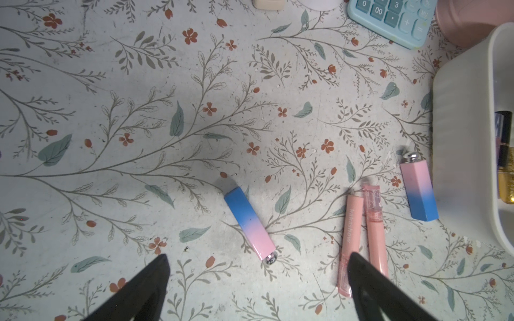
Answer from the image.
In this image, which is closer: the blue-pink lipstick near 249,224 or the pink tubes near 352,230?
Closer: the blue-pink lipstick
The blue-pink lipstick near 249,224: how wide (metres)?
About 0.019 m, judging by the image.
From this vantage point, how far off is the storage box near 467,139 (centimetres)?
20.1 cm, roughly.
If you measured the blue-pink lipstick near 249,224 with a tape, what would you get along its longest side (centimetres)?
Around 8.1 cm, longest side.
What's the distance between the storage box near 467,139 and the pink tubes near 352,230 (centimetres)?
Looks like 16.0 cm.
